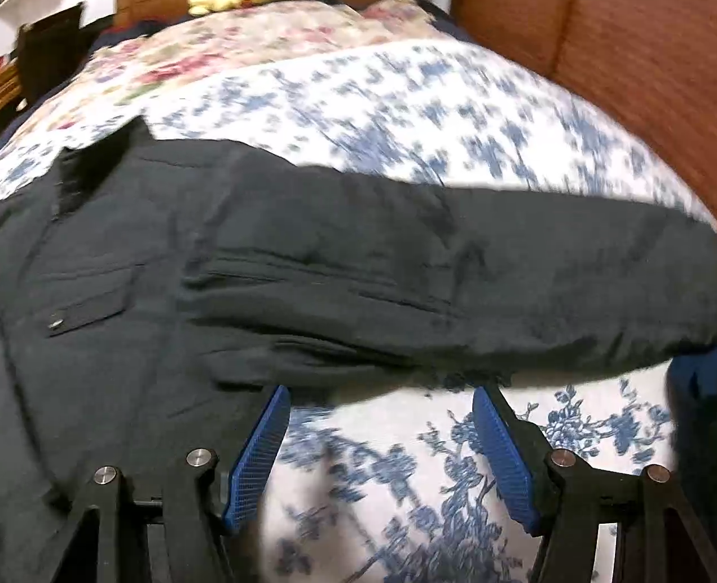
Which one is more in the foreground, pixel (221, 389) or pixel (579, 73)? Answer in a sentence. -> For pixel (221, 389) versus pixel (579, 73), closer to the camera is pixel (221, 389).
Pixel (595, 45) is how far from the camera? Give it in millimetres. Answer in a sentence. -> From the lens, pixel (595, 45) is about 426 mm away.
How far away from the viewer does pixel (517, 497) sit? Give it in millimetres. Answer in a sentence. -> Pixel (517, 497) lies at roughly 67 mm from the camera.
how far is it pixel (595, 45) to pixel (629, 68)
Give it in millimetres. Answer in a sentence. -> Pixel (629, 68) lies at a distance from pixel (595, 45) of about 106 mm.
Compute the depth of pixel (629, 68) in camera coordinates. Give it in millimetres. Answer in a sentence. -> In this image, the depth of pixel (629, 68) is roughly 368 mm.
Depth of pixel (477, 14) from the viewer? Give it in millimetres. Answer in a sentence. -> In this image, the depth of pixel (477, 14) is roughly 834 mm.
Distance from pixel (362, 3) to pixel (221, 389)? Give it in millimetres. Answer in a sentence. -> The vector from pixel (221, 389) to pixel (362, 3) has a length of 1573 mm.
